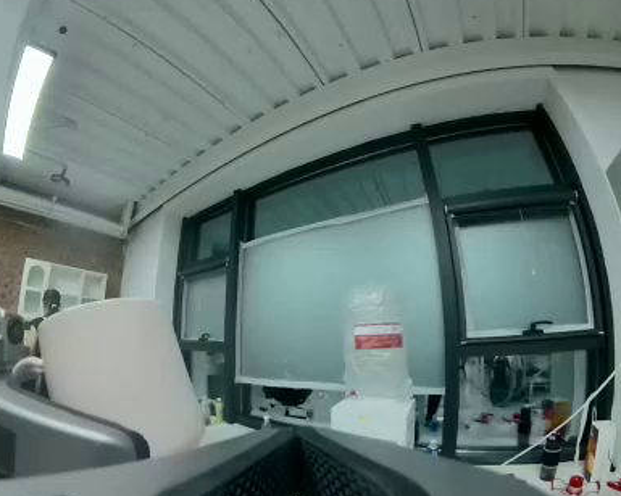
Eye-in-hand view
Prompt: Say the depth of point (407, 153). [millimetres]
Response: Roughly 1816 millimetres from the viewpoint.

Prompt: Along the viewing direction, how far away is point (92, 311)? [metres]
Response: Point (92, 311) sits about 0.087 metres away.

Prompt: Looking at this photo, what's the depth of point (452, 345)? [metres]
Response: Depth: 1.140 metres.

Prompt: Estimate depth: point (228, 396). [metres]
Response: Around 1.702 metres.

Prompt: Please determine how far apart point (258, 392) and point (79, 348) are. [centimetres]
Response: Approximately 207.2 centimetres.

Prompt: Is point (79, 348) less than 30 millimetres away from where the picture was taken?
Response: No

